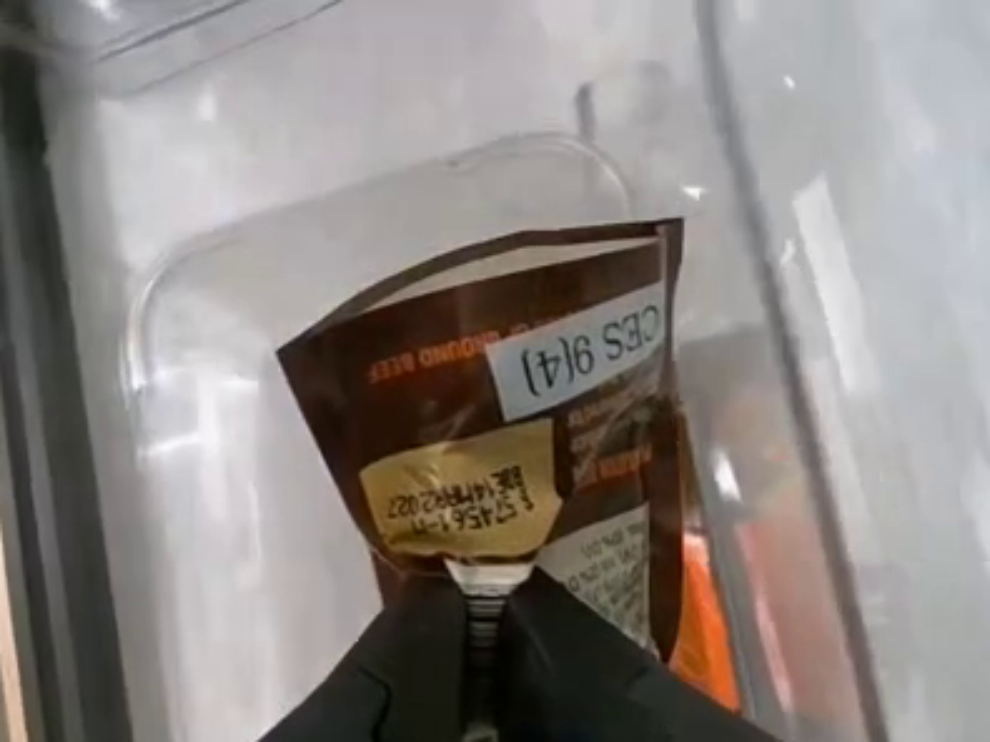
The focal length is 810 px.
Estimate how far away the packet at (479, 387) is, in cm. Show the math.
True span ≈ 4.1 cm
Edges: (479, 244), (479, 597)
Apparent span = 597 − 244 = 353 px
Distance from the camera = focal length × true span ÷ apparent span = 810 × 4.1 ÷ 353 = 9.4 cm
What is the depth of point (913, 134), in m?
0.178
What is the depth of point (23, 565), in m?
0.231
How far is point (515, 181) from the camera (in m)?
0.205
